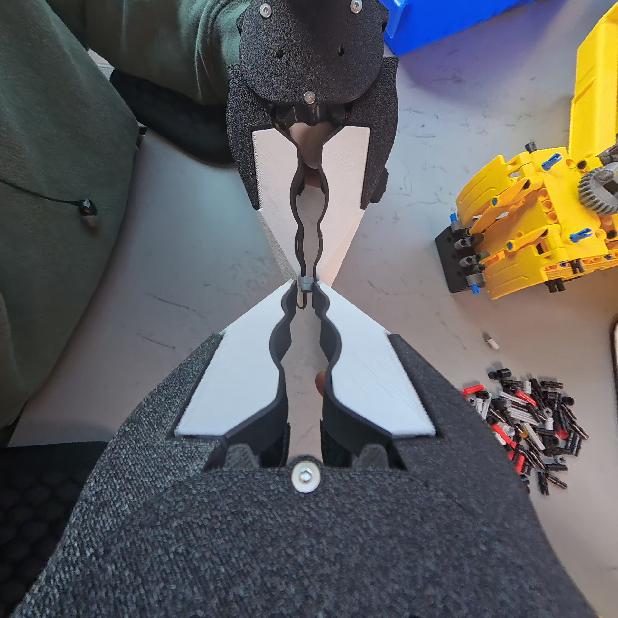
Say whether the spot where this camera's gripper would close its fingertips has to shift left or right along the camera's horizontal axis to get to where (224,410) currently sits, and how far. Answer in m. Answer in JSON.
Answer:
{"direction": "left", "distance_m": 0.022}

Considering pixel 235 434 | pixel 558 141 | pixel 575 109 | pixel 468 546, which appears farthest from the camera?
pixel 558 141

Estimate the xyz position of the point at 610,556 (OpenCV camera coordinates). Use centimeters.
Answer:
(23.7, 19.4, 20.4)

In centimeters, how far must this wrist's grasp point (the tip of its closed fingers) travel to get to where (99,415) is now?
21.7

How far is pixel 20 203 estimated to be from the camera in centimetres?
16.8

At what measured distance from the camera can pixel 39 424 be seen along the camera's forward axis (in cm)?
21.8

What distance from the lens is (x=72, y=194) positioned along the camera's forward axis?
0.199m

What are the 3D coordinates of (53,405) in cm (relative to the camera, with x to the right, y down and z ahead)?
(-21.7, 8.2, 22.1)

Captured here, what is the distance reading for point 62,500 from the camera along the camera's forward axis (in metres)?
0.189

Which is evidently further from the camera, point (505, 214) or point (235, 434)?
point (505, 214)

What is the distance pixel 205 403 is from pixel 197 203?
24.4 centimetres

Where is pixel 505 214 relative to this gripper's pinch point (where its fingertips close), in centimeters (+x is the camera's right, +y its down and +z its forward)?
(15.9, -6.2, 5.7)

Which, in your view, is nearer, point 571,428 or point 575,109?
point 571,428

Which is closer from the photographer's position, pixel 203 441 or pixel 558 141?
pixel 203 441

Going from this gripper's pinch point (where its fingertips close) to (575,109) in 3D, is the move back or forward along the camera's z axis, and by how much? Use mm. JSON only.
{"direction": "forward", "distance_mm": 95}

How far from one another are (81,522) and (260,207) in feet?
0.468

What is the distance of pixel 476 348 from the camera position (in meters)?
0.234

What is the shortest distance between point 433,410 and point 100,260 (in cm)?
27.4

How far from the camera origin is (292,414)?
22.2 cm

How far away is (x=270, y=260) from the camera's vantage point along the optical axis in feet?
0.817

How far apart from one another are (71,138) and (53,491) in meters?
0.264

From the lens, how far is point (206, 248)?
25.0 centimetres

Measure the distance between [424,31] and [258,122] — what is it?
286 millimetres

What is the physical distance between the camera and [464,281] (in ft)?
0.724

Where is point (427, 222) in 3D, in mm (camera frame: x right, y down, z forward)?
(118, -86, 258)

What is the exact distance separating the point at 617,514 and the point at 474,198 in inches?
10.98

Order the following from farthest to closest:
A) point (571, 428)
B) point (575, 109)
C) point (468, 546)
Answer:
point (575, 109), point (571, 428), point (468, 546)
